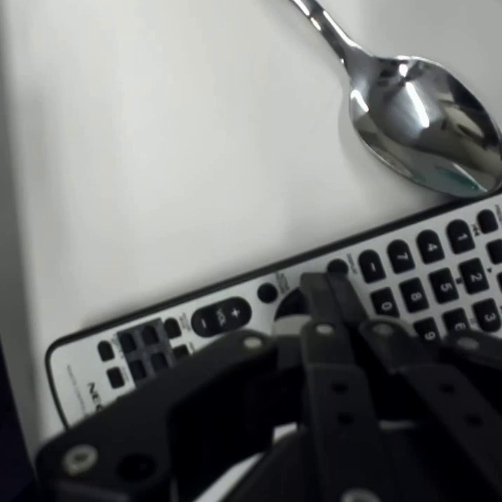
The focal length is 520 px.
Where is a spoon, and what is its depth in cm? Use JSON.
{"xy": [428, 125], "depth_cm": 16.3}
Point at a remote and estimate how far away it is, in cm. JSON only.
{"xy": [407, 265], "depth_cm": 17.3}
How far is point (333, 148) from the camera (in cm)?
19.2
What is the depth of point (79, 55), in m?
0.204
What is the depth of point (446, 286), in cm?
17.1
